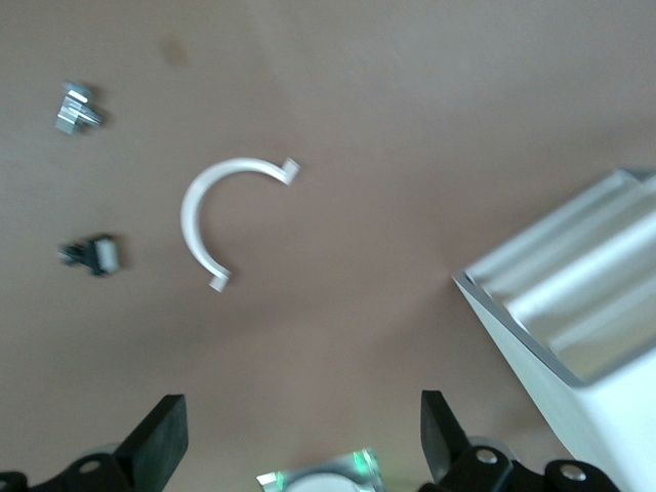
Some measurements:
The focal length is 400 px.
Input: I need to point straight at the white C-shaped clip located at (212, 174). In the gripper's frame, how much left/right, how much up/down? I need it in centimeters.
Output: left by 14.0 centimeters / up by 12.8 centimeters
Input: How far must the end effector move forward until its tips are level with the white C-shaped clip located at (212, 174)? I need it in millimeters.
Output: 349 millimeters
